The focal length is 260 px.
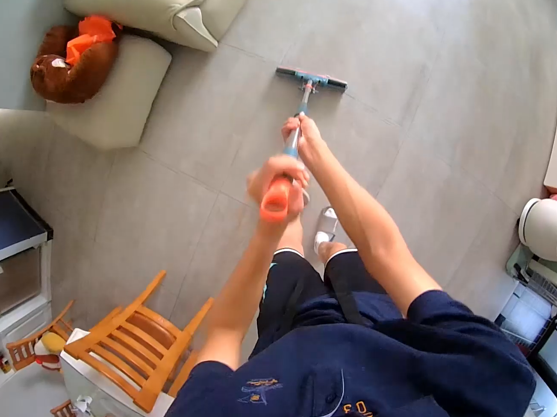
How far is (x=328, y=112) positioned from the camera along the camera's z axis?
129.8cm

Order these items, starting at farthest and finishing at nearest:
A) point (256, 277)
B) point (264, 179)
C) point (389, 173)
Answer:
point (389, 173) → point (256, 277) → point (264, 179)

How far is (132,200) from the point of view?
1562mm

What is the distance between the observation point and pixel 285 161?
1.110 feet

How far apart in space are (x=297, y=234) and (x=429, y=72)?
1.25 meters

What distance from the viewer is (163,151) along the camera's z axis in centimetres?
144.8

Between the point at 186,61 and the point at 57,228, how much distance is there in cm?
179.1

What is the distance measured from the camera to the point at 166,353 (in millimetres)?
1094

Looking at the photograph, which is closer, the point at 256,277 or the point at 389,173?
the point at 256,277

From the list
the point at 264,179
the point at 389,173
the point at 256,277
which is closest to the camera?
the point at 264,179

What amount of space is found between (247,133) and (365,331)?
124.4 centimetres

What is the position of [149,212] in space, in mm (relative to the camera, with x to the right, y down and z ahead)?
(-829, 34, 1558)

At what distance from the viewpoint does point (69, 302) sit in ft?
5.91

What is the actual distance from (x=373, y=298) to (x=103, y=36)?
1.50 meters

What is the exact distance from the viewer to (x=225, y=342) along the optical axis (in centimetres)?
38.3

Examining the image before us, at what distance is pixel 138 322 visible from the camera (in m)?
1.18

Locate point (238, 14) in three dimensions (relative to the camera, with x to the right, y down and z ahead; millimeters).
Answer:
(-234, -1188, 1275)

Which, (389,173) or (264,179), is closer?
(264,179)

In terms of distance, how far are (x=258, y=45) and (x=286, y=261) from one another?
119.3 centimetres

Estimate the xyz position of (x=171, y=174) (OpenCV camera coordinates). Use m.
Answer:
(-0.631, -0.199, 1.464)

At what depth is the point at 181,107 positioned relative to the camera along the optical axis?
4.510ft

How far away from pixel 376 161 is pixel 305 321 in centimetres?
113.1

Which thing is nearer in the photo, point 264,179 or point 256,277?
point 264,179
